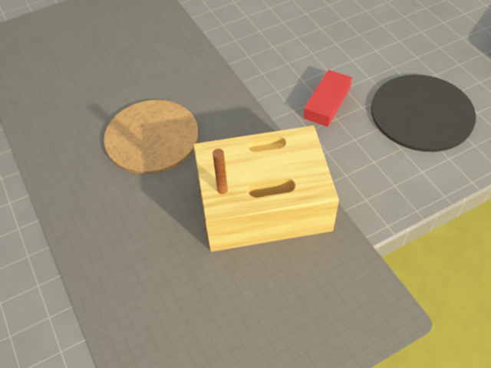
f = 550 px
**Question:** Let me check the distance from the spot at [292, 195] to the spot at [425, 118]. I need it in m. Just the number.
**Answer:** 0.175

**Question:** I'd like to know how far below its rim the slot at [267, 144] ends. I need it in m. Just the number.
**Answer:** 0.008

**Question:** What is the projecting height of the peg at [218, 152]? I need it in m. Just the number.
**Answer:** 0.044

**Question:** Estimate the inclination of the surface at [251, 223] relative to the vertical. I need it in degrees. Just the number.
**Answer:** 0

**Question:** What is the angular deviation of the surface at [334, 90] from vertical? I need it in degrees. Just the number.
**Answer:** 90

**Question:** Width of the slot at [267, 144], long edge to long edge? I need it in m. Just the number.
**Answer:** 0.013

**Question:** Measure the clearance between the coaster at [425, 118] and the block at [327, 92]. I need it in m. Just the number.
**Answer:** 0.025

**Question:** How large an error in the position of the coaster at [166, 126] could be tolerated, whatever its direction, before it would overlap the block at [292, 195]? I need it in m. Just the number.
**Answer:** 0.022

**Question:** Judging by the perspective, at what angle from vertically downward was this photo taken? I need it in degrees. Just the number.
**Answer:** 36

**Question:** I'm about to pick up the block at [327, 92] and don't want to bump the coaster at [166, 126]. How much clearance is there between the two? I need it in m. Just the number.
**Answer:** 0.098

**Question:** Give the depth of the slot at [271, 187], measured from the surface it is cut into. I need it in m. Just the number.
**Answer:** 0.019

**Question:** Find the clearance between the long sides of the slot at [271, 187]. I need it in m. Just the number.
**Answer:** 0.014

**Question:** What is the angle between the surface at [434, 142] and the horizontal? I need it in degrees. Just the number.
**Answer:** 0

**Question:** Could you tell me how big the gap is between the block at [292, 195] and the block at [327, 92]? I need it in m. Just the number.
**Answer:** 0.043

